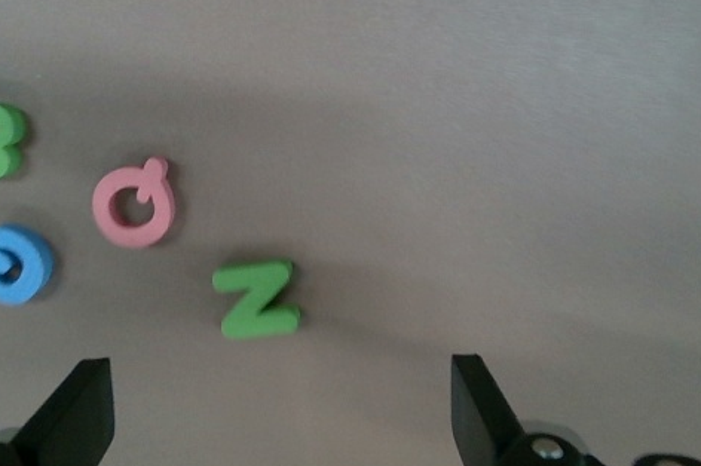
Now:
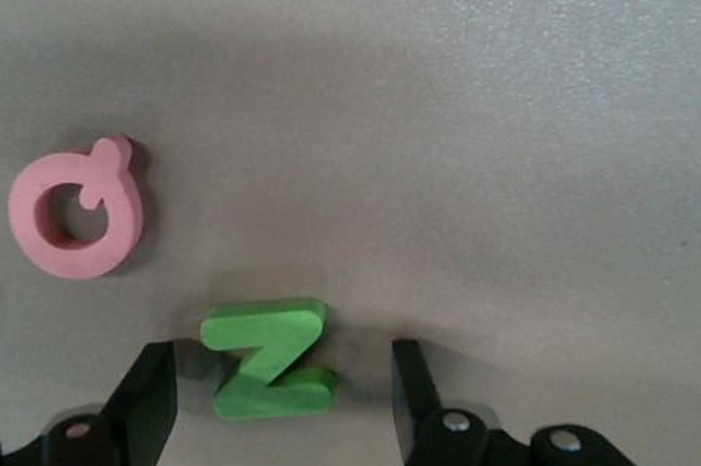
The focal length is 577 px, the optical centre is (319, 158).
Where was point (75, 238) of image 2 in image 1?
[133, 221]
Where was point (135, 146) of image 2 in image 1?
[170, 163]
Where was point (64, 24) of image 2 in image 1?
[126, 89]
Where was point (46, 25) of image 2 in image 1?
[115, 90]
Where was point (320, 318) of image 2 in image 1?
[288, 270]
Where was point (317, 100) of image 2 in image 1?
[282, 132]
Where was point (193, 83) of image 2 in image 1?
[206, 124]
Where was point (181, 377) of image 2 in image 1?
[201, 312]
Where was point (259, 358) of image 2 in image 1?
[249, 297]
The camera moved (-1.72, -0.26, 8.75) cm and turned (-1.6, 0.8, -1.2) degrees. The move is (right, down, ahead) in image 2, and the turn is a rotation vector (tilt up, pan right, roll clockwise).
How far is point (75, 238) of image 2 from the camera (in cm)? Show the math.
Match in image 1: (133, 221)
Lens distortion: small
Without the rotation = (133, 221) rotated by (1.6, -0.8, 1.2) degrees = (123, 201)
Shift in x = 123 - 75 = 48 px
Pixels from centre = 123 - 319 = -196 px
Depth = (focal length * move right - pixels from centre * move ahead) / shift = (577 * (-1.72) - (-196) * 8.75) / 48 = (-992.44 - (-1715)) / 48 = 722.56 / 48 = 15.1 cm
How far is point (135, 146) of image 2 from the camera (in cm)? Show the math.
Match in image 1: (170, 163)
Lens distortion: small
Without the rotation = (170, 163) rotated by (1.6, -0.8, 1.2) degrees = (161, 144)
Shift in x = 161 - 135 = 26 px
Pixels from centre = 161 - 319 = -158 px
Depth = (focal length * move right - pixels from centre * move ahead) / shift = (577 * (-1.72) - (-158) * 8.75) / 26 = (-992.44 - (-1382.5)) / 26 = 390.06 / 26 = 15.0 cm
